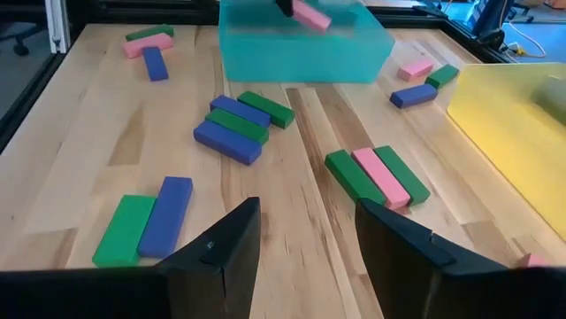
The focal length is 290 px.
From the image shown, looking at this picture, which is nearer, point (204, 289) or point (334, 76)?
point (204, 289)

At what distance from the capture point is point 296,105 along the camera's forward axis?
395 millimetres

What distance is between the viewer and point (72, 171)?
11.14 inches

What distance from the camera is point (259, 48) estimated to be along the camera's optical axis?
38.6 cm

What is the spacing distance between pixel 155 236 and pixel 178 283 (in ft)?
0.713

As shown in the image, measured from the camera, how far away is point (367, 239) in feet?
0.312

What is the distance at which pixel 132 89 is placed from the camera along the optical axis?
38.4 cm

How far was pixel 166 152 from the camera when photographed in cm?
31.2

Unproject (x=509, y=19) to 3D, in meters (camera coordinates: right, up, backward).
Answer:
(2.560, 1.624, -3.292)

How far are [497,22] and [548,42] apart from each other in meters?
0.600

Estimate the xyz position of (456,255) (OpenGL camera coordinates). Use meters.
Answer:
(0.038, -0.022, -0.064)

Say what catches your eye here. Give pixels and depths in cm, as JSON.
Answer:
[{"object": "tray", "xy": [304, 49], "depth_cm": 39.4}]

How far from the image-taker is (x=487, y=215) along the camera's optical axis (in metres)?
0.295

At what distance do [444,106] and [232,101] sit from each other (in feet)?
1.030

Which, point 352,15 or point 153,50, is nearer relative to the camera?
point 153,50

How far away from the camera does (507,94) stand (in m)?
0.444

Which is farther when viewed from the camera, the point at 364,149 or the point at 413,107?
the point at 413,107

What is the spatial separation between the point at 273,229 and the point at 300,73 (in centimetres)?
25.3
